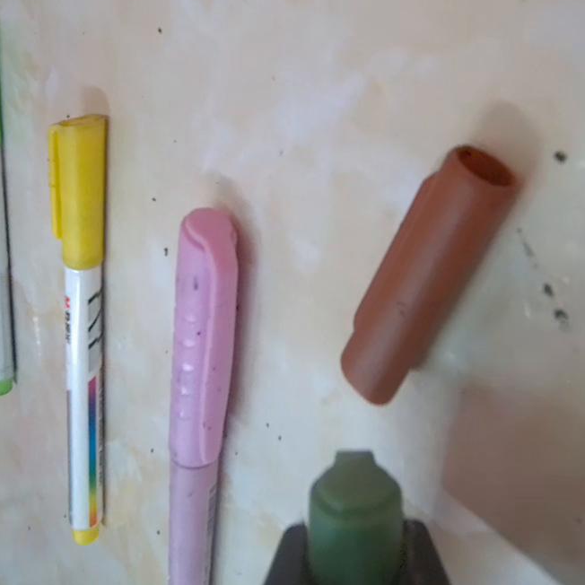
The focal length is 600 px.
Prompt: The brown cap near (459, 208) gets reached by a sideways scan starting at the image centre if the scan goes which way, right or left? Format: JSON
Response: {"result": "right"}

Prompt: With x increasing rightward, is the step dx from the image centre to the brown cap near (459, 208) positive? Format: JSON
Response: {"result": "yes"}

